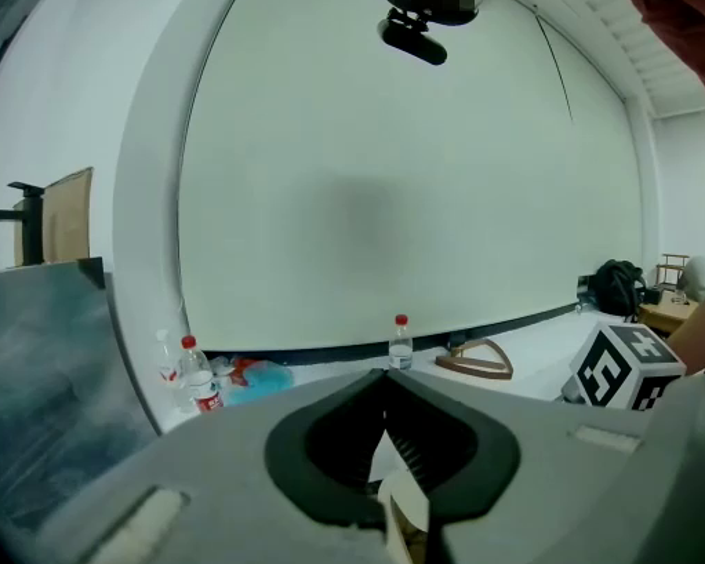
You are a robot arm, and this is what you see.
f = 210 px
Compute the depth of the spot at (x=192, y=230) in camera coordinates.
In camera coordinates, the spot at (x=192, y=230) has a depth of 50.5 cm.
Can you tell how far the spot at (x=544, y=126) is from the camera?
The estimated depth of the spot at (x=544, y=126) from the camera is 55.6 cm.
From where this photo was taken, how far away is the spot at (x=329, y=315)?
From where the picture was taken, the spot at (x=329, y=315) is about 59.4 cm away.
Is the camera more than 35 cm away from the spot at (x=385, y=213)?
yes
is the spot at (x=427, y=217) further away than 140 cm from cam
no
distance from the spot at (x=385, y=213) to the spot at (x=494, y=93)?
Taking depth into account, the spot at (x=385, y=213) and the spot at (x=494, y=93) are 69.8 cm apart.
